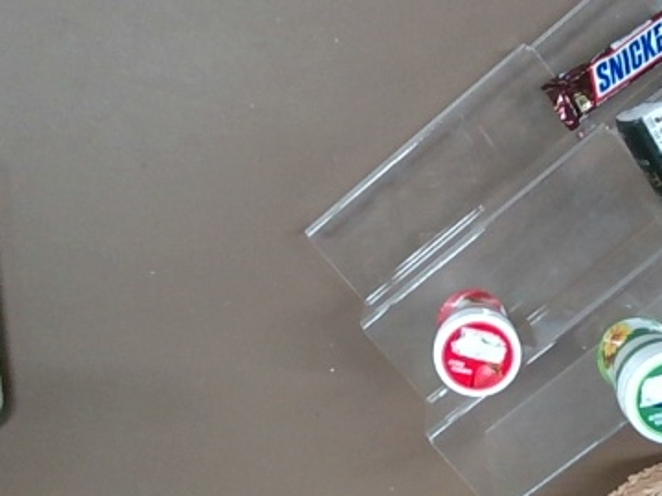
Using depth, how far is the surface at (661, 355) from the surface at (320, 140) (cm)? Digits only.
33.6
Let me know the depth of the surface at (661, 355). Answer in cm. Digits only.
34.3
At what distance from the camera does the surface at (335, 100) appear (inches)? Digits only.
23.2
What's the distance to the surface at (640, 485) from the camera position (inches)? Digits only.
22.5
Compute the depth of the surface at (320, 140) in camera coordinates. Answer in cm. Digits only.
59.6
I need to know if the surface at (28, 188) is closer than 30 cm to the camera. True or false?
False.
